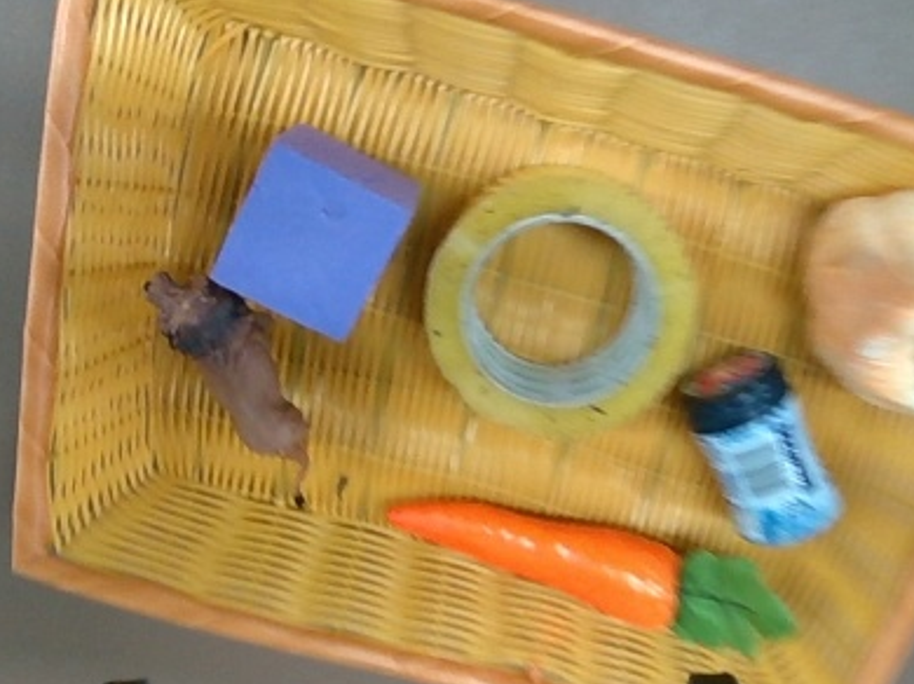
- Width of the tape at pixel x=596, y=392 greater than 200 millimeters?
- no
